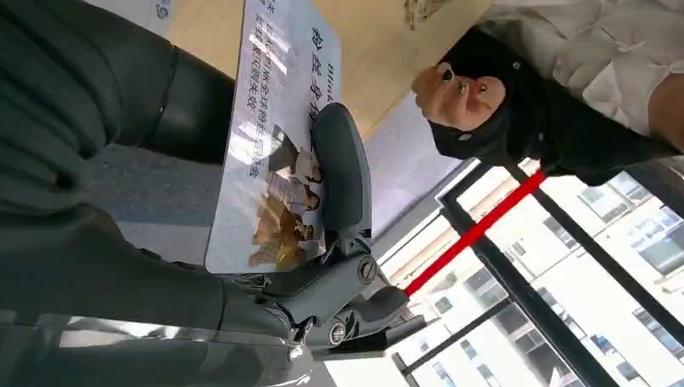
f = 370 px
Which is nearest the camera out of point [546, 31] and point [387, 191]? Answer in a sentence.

Measured from the camera, the closer of point [546, 31] and point [387, 191] is point [546, 31].

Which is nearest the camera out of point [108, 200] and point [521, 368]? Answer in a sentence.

Measured from the camera, the closer of point [108, 200] and point [521, 368] is point [108, 200].

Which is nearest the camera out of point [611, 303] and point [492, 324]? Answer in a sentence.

Measured from the camera, the closer of point [611, 303] and point [492, 324] is point [611, 303].

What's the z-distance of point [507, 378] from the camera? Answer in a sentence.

Relative to the camera, point [507, 378] sits at a depth of 10 ft.

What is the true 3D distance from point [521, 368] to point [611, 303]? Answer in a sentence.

The distance from point [521, 368] to point [611, 303] is 3 ft.

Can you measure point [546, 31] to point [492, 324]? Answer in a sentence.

As the crow flies, point [546, 31] to point [492, 324] is 10 ft.

